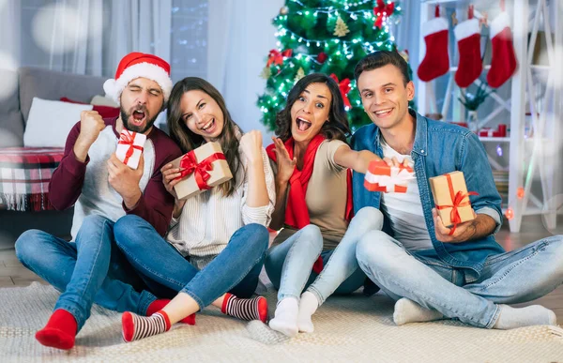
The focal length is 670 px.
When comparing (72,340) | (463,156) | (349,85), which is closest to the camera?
(72,340)

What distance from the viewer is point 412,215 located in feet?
6.70

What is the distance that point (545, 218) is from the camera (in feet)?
13.3

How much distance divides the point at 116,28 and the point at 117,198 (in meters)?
3.15

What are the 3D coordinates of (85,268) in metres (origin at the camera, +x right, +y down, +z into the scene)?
(-0.49, 0.22, 1.69)

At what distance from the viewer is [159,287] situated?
194 cm

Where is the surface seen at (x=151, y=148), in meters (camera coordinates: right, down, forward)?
(-0.40, -0.10, 2.07)

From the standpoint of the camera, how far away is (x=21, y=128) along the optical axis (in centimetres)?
404

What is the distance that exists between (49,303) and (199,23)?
341 cm

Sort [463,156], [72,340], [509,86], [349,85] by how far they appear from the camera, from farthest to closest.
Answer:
[509,86] > [349,85] > [463,156] > [72,340]

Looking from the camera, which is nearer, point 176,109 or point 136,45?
point 176,109

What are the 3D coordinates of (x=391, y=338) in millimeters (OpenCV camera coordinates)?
(292, 414, 1771)

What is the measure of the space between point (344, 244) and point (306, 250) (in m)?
0.11

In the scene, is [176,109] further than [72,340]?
Yes

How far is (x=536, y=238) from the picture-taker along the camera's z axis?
3.61 meters

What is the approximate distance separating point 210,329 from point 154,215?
1.22 feet

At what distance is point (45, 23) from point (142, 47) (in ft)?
2.25

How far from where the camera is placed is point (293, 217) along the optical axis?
7.11 ft

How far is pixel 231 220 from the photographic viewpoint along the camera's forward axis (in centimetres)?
203

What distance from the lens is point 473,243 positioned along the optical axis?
1.96m

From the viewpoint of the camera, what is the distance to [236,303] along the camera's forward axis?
6.21 feet

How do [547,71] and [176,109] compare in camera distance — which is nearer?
[176,109]

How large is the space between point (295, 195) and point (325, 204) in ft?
0.35
